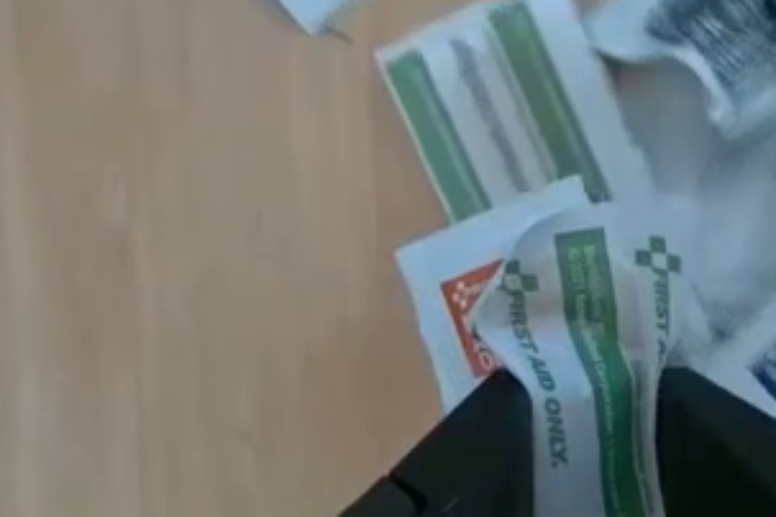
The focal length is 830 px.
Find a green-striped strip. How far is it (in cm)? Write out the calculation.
Position in the image: (431, 124)
Edge pixels: (399, 59), (472, 214)
Span in pixels = √((472 - 399)² + (214 - 59)²) = 171 px
Actual span ≈ 3.1 cm
Distance = focal length × actual span / span in pixels = 830 × 3.1 / 171 = 15.0 cm
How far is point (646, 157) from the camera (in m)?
0.142
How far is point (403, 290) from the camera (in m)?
0.150
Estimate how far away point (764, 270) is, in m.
0.140
